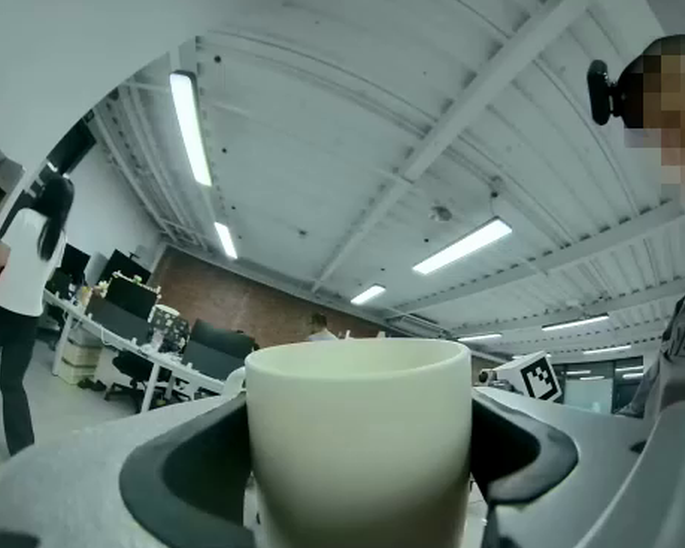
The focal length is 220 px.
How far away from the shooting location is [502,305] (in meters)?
3.639

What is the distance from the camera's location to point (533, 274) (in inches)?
90.07

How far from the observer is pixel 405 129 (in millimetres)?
1491

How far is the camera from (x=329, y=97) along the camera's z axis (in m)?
1.421

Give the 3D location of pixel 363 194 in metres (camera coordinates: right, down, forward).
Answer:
(0.217, -0.833, 2.293)

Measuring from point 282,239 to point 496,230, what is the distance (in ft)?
10.254

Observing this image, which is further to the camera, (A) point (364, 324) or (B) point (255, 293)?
(A) point (364, 324)

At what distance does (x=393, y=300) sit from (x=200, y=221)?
4.355 metres

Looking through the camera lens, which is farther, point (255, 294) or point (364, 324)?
point (364, 324)

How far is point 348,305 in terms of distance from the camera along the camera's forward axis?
5.469m

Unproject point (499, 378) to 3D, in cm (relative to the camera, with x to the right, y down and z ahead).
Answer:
(21.5, 14.3, 25.4)

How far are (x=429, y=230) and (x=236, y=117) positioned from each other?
7.560ft

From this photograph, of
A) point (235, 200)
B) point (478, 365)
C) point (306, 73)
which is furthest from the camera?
point (478, 365)

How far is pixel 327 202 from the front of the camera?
256.8 cm

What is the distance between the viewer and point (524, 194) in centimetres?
159.9

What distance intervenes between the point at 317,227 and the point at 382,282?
181.8 centimetres

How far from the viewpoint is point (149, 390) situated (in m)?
1.547
